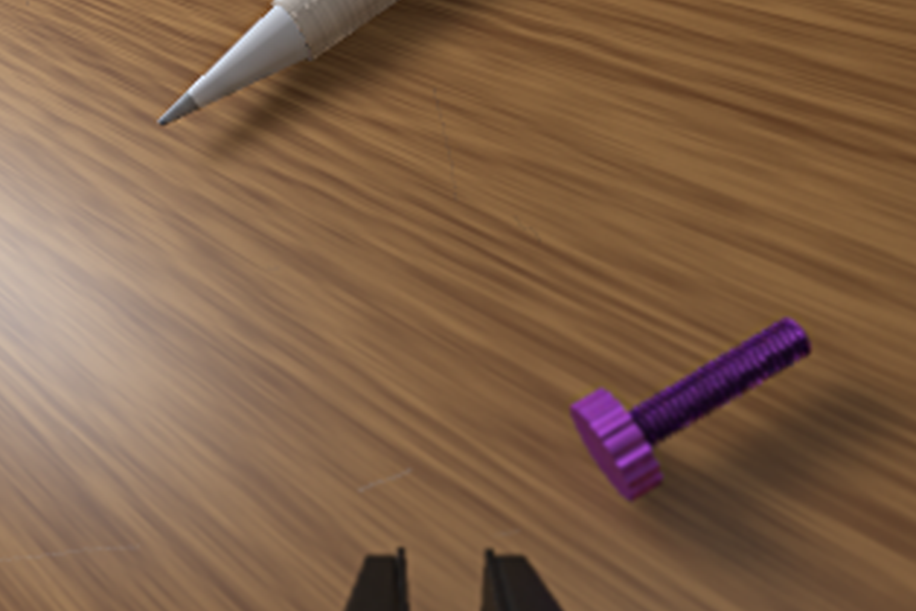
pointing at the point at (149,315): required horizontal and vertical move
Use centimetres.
4.9 left and 1.1 up
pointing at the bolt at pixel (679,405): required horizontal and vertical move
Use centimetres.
3.0 right and 1.9 up
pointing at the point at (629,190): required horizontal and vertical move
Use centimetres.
3.3 right and 3.6 up
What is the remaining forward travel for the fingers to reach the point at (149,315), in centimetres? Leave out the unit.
6.3
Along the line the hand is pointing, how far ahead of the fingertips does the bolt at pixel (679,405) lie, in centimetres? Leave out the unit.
1.1
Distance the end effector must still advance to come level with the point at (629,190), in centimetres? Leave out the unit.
5.4
